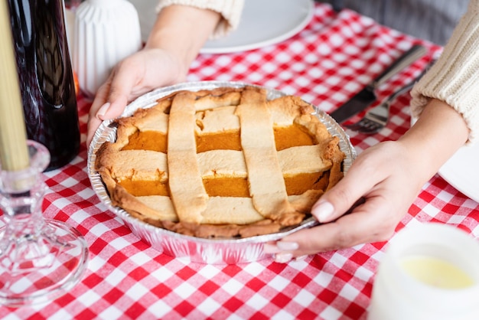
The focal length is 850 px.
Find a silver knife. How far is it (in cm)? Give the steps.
Pixel: (375, 83)
Opposite edges: (336, 120), (422, 46)
Span in the image = √((422 - 336)² + (120 - 46)²) = 113 px
Real span ≈ 12.3 cm
Distance from the camera = focal length · real span / span in the image = 850 · 12.3 / 113 = 92.5 cm
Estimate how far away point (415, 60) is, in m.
0.975
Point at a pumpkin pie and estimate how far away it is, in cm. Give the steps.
Pixel: (221, 162)
Opposite edges: (97, 167), (343, 158)
Span in the image = √((343 - 97)² + (167 - 158)²) = 246 px
Real span ≈ 21.7 cm
Distance from the camera = focal length · real span / span in the image = 850 · 21.7 / 246 = 75.0 cm
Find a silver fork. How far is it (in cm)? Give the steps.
Pixel: (381, 112)
Opposite edges: (358, 132), (431, 63)
Span in the image = √((431 - 358)² + (132 - 63)²) = 100 px
Real span ≈ 10.4 cm
Distance from the camera = focal length · real span / span in the image = 850 · 10.4 / 100 = 88.4 cm
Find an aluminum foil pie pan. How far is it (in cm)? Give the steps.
Pixel: (189, 242)
Opposite edges: (90, 177), (345, 173)
Span in the image = √((345 - 90)² + (177 - 173)²) = 255 px
Real span ≈ 20.7 cm
Distance from the camera = focal length · real span / span in the image = 850 · 20.7 / 255 = 69.0 cm
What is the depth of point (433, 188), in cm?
79.6
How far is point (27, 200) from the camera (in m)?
0.646
